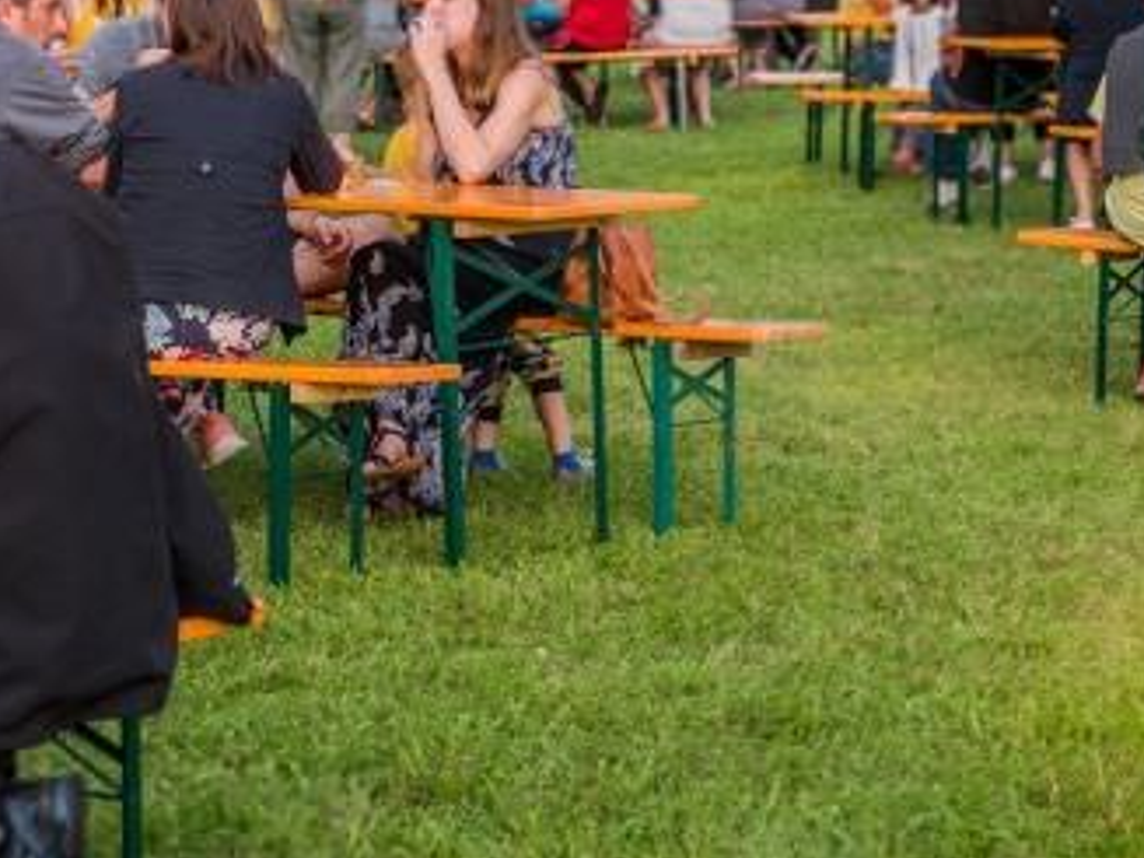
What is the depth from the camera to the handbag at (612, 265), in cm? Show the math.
Edge pixels: (561, 287), (659, 287)
Physical span parallel to the image plane ≈ 24.6 cm
Apparent span = 659 − 561 = 98 px
Focal length ≈ 3520 px
Distance from the camera = focal length × physical span / apparent span = 3520 × 24.6 / 98 = 883.6 cm
